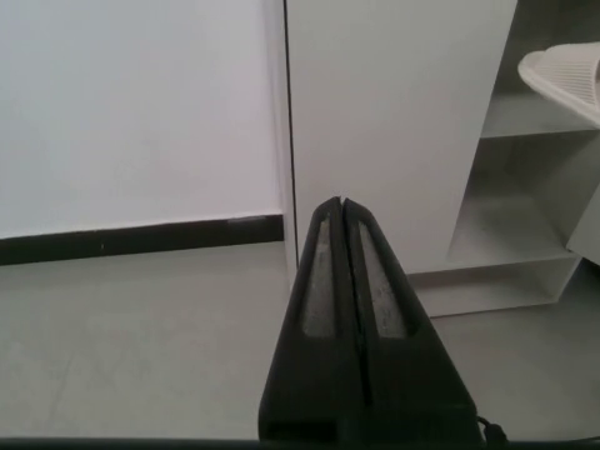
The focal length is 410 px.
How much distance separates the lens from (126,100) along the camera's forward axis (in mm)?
626

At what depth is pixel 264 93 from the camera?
63.8 centimetres

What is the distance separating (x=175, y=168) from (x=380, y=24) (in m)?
0.442

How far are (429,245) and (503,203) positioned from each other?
8.87 inches

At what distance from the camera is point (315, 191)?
1.563 feet

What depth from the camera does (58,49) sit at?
0.577 meters

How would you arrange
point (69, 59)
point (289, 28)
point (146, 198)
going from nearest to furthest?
point (289, 28) → point (69, 59) → point (146, 198)

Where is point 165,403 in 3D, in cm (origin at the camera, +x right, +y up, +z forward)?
(-19.4, -25.6, 58.6)

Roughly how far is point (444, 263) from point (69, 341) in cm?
60.3

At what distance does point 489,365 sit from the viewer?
620mm

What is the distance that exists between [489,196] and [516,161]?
0.286 ft

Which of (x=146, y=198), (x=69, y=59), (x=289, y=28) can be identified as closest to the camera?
(x=289, y=28)

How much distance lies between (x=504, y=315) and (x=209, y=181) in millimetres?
560

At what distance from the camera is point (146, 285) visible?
73.4 cm

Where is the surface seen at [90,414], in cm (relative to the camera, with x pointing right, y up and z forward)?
(-29.8, -26.9, 57.8)

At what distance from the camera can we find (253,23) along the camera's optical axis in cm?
58.2

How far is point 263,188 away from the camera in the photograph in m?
0.739

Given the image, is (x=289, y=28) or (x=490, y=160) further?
(x=490, y=160)

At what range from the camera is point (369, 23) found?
1.217 ft

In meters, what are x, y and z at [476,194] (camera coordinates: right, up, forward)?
(0.312, 0.054, 0.715)

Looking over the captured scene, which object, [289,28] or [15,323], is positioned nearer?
[289,28]

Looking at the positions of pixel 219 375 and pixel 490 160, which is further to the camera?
pixel 490 160

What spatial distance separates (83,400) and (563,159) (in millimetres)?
799
